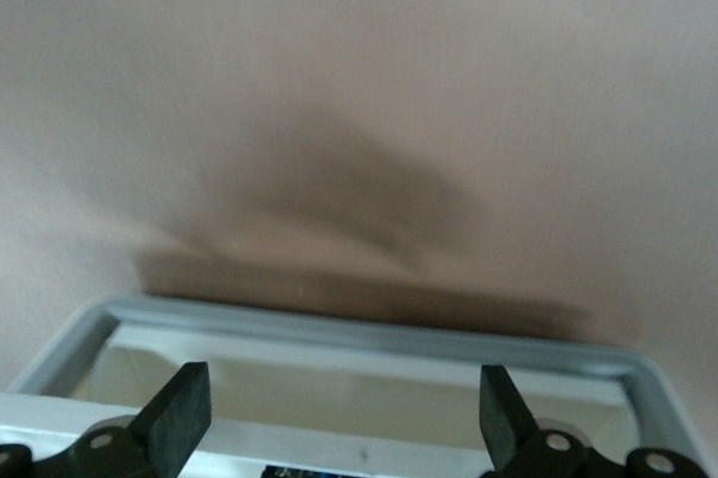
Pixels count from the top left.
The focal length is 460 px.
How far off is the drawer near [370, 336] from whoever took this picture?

21.9 centimeters

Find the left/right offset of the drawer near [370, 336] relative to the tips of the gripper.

0.9 centimeters to the right

